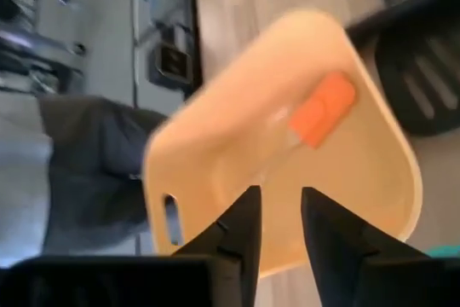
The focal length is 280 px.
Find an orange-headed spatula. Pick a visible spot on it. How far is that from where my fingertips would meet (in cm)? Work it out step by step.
Where the fingertips would meet: at (285, 198), depth ≈ 10.9 cm
Orange-headed spatula: at (321, 112), depth ≈ 22.6 cm
Forward = object depth - fingertip depth = 22.6 - 10.9 = 11.7 cm
Right of the fingertips ≈ 4.1 cm
Down from the fingertips ≈ -5.1 cm
Straight-line distance = sqrt(forward^2 + right^2 + down^2) = sqrt(11.7^2 + 4.1^2 + (-5.1)^2) = 13.4 cm
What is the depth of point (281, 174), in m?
0.25
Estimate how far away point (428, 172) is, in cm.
18.1
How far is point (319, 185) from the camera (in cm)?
22.9
